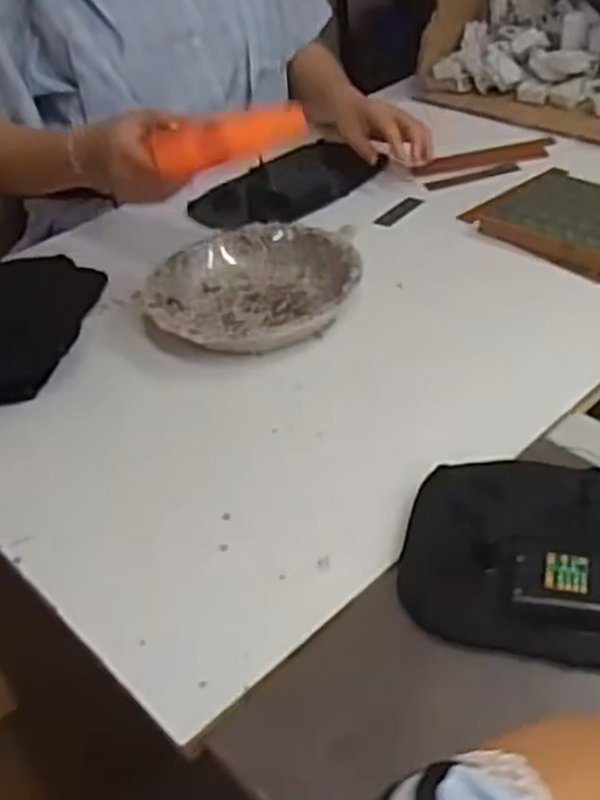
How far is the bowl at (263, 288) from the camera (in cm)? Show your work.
Endpoints: (143, 313), (362, 262)
Real size ≈ 20.8 cm
Size in pixels = √((362 - 143)² + (313 - 262)²) = 225 px
Focal length ≈ 840 px
Distance = focal length × real size / size in pixels = 840 × 20.8 / 225 = 77.7 cm
